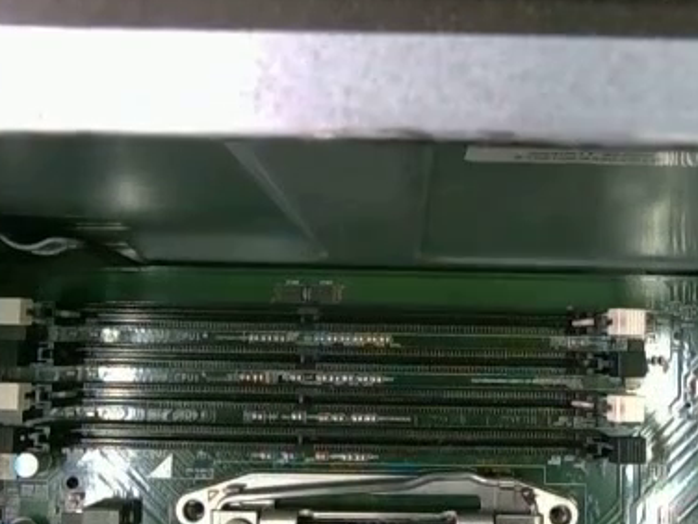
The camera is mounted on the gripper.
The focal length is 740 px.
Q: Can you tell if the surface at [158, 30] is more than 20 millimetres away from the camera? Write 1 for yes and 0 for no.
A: 1
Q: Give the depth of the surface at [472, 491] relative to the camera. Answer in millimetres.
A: roughly 182 millimetres
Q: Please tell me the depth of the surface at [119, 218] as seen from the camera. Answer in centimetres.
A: roughly 15.7 centimetres
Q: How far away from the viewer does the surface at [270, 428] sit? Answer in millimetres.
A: roughly 189 millimetres
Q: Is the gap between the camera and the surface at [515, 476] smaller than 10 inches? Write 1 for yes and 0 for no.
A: 1
